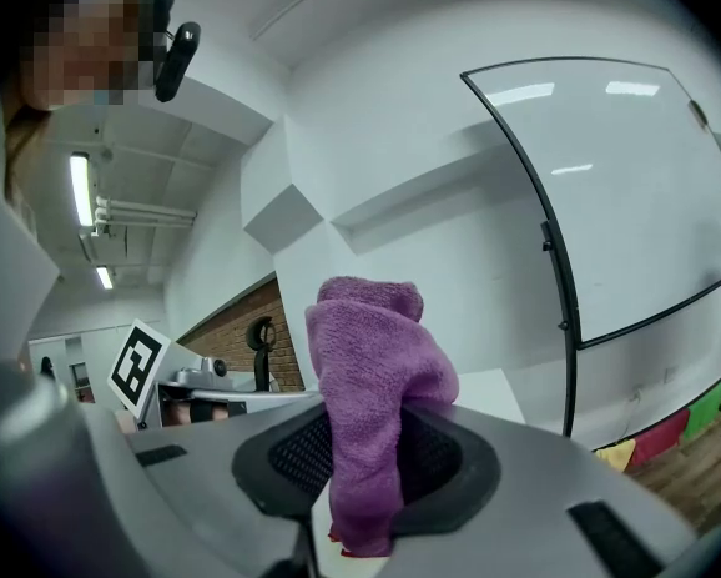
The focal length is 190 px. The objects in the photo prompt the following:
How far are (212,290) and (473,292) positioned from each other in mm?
2131

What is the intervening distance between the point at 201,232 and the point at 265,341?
5.944 ft

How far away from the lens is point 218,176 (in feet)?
5.097

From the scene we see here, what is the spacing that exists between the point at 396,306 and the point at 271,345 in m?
1.007

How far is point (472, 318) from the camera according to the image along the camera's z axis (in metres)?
0.679

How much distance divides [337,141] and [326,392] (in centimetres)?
105.3

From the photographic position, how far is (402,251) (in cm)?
81.8

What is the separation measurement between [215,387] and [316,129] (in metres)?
1.210

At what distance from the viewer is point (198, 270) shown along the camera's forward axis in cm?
182.7

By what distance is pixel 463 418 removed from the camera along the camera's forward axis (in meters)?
0.057

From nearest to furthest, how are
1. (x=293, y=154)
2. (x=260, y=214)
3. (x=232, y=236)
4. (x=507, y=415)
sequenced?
(x=507, y=415)
(x=293, y=154)
(x=260, y=214)
(x=232, y=236)

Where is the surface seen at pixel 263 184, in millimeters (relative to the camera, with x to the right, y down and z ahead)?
(-461, -500, 787)

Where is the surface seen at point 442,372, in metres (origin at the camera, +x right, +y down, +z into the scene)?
(0.044, 0.045, 0.090)

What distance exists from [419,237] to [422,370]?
772mm

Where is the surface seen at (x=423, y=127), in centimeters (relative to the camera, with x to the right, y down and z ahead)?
(24.0, -64.1, 59.7)

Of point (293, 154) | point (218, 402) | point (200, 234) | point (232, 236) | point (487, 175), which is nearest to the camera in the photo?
point (218, 402)

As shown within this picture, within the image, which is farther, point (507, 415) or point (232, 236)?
point (232, 236)

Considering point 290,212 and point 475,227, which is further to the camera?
point 290,212

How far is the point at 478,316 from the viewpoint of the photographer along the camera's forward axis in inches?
26.25

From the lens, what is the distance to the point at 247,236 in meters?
1.232

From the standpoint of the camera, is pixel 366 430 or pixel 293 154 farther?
pixel 293 154

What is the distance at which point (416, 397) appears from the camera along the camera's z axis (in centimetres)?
8.5

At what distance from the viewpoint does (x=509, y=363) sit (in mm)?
600
